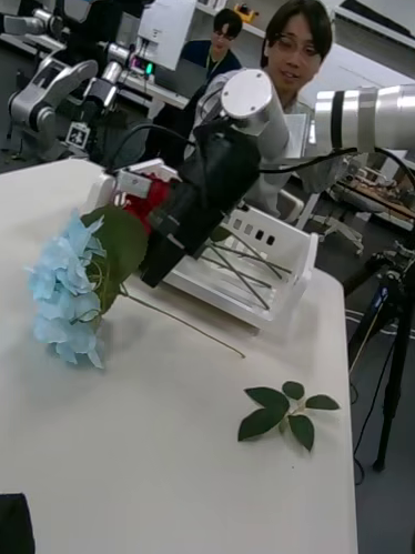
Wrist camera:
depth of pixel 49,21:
83 inches.
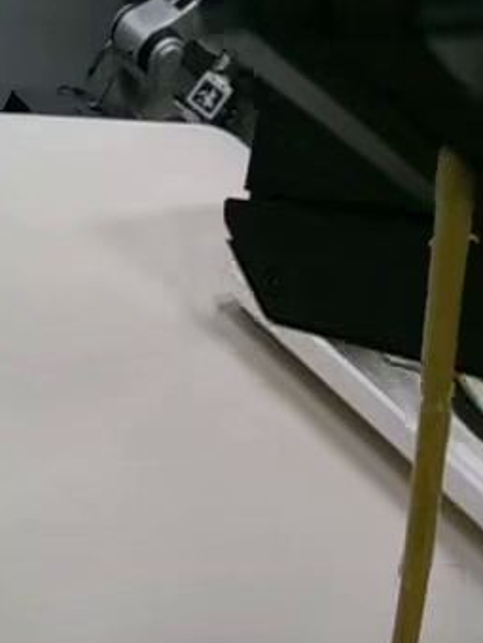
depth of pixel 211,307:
24 inches.
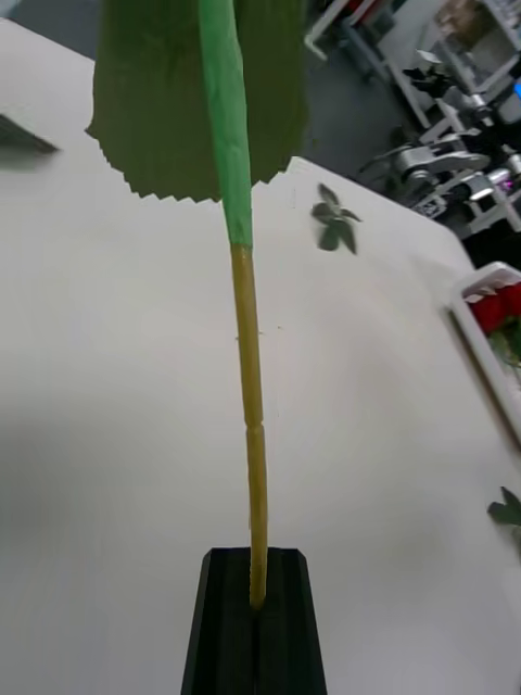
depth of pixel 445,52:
238 inches.
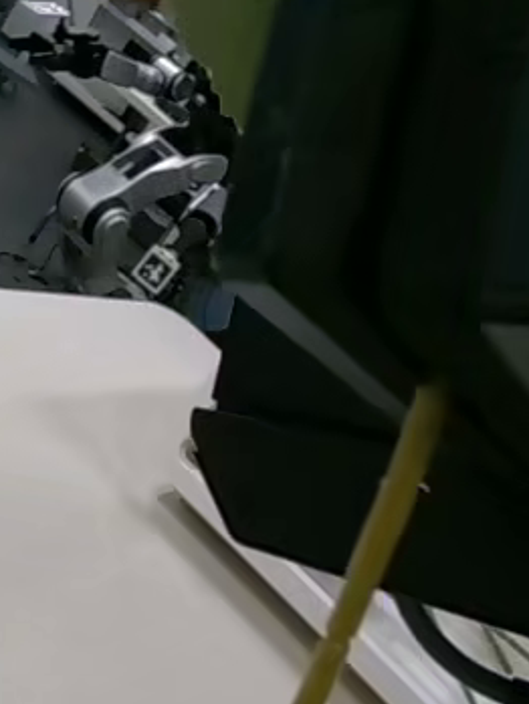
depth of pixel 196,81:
90 inches.
